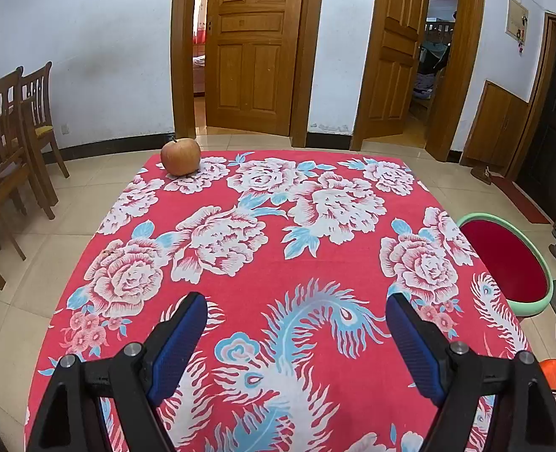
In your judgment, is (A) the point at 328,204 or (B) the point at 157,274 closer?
(B) the point at 157,274

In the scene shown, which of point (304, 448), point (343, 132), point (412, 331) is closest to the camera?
point (412, 331)

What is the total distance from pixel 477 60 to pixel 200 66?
279.2cm

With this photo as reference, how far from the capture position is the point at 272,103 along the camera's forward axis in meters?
1.898

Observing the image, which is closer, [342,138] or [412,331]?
[412,331]

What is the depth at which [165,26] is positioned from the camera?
1221mm

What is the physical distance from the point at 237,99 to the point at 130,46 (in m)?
1.005

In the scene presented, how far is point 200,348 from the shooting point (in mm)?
202

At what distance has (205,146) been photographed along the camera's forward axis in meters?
1.843

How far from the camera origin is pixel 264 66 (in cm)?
172.6

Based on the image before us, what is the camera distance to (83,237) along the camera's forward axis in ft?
3.474

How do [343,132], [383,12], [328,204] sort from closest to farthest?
[328,204] < [383,12] < [343,132]

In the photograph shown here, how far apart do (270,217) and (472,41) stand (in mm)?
2300

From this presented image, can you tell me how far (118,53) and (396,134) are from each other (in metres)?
2.642

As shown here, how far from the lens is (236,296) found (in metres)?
0.247

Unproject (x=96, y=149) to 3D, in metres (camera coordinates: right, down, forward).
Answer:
(-1.546, -0.634, 1.733)

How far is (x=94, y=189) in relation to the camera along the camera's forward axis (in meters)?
1.384

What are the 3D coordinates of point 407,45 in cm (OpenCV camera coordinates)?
(112.8, -163.9, 170.5)

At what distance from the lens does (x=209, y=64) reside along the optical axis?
182.2 cm

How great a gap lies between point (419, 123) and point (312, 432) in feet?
11.606

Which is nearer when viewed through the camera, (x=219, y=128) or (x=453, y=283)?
(x=453, y=283)

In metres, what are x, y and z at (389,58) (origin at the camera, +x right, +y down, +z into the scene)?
(0.915, -1.425, 1.715)

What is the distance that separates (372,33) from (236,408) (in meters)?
1.964
